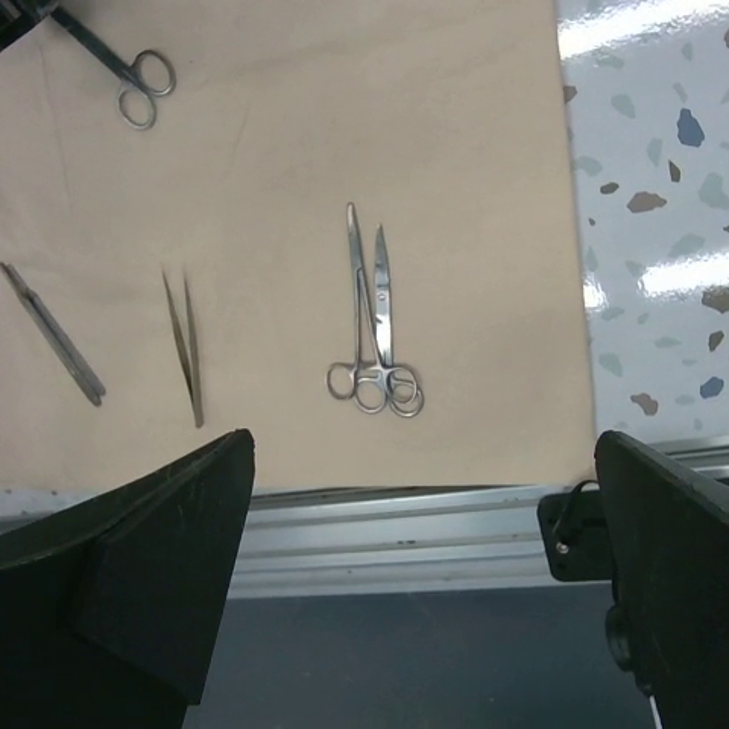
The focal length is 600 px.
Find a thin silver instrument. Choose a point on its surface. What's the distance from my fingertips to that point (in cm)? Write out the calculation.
Where the fingertips would meet: pixel (424, 446), depth ≈ 14.9 cm
Thin silver instrument: pixel (88, 383), depth ≈ 49.8 cm
Forward = object depth - fingertip depth = 49.8 - 14.9 = 34.9 cm
Right of the fingertips ≈ -28.5 cm
Down from the fingertips ≈ -1.0 cm
Distance = sqrt(forward^2 + right^2 + down^2) = sqrt(34.9^2 + (-28.5)^2 + (-1.0)^2) = 45.1 cm
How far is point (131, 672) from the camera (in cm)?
8.8
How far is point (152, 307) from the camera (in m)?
0.45
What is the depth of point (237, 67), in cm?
37.3
